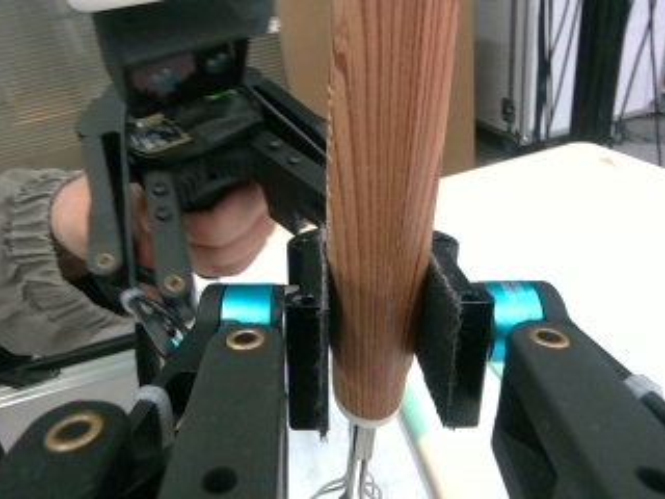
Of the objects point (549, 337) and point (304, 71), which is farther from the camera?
point (304, 71)

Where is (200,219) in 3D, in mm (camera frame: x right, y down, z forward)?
(-56, -13, 190)

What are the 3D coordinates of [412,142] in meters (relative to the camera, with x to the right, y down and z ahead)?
(0.013, -0.017, 0.072)

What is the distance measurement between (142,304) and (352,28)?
0.348 ft

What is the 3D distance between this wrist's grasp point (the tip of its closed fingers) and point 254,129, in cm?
9.2

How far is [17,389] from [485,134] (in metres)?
2.246

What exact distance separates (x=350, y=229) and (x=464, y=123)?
1978 mm

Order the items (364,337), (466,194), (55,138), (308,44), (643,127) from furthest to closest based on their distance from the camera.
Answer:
(643,127)
(55,138)
(308,44)
(466,194)
(364,337)

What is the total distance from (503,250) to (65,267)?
1.193ft

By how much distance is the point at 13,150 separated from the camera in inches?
75.27

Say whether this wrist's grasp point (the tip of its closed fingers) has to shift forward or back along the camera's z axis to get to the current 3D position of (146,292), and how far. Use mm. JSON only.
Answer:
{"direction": "forward", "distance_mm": 29}

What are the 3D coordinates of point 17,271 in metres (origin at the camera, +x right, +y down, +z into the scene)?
(-0.164, 0.011, 0.231)

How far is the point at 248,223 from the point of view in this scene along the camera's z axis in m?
0.203

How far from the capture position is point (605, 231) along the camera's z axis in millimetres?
432

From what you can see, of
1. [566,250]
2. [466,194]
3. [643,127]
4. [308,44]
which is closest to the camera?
[566,250]

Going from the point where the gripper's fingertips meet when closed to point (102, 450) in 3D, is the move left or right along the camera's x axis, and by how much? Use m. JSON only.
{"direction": "left", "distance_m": 0.031}

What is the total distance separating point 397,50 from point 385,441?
26.1cm

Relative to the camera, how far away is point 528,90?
1934mm

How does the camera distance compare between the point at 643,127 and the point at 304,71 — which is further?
the point at 643,127

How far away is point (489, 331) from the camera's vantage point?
73 mm

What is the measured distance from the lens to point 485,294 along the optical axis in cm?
7.3

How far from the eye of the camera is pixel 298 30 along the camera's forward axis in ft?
5.334

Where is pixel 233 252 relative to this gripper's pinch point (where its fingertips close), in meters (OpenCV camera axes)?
(-0.052, -0.005, 0.096)

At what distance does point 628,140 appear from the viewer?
2153mm

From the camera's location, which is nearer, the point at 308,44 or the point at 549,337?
the point at 549,337

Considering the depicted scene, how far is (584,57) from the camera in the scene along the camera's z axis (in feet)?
3.966

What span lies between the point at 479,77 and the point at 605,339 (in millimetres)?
2129
